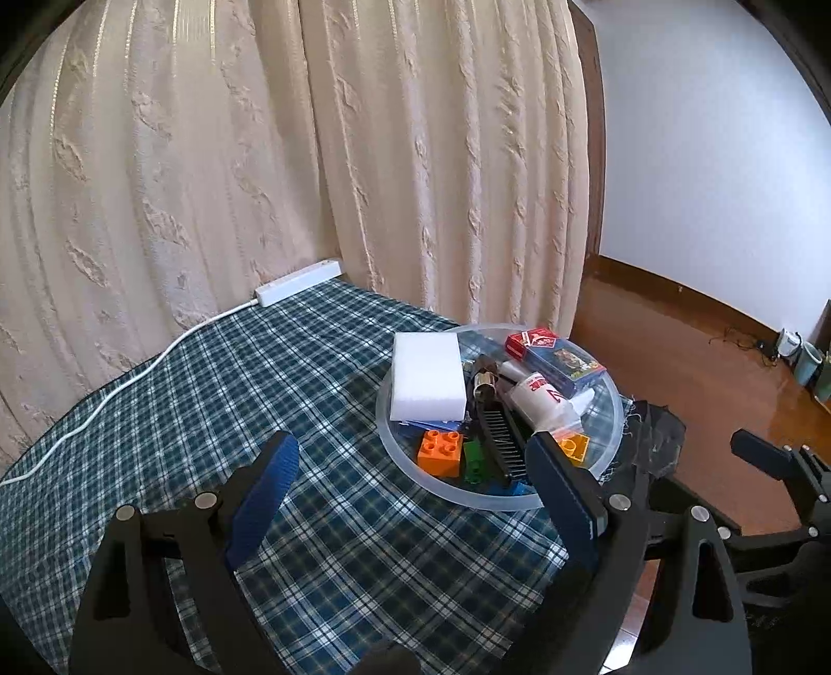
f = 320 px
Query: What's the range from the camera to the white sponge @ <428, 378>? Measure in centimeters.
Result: 25.4 cm.
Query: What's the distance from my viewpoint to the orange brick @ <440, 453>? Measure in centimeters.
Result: 22.6 cm.
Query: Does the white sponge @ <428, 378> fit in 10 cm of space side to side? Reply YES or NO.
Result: YES.
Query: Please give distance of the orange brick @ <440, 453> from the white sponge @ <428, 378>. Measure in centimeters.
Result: 6.1 cm.
